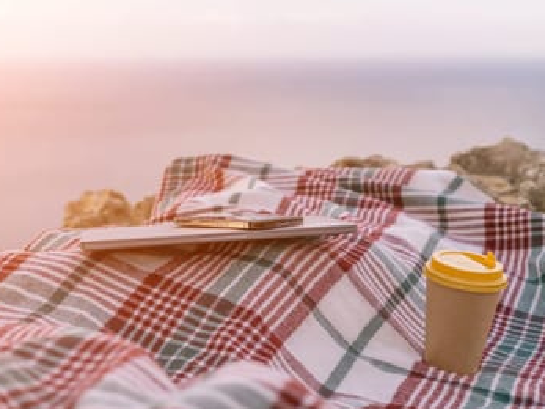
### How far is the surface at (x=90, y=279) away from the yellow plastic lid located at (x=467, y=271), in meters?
I get 0.393 meters.

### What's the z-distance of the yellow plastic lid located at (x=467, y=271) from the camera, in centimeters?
81.6 centimeters or so.

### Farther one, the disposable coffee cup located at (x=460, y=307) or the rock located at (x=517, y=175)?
The rock sits farther back.

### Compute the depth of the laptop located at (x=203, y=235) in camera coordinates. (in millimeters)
Estimated at 893 millimeters.

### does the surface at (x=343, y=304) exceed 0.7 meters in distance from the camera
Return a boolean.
True

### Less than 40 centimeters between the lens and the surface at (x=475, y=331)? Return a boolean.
False

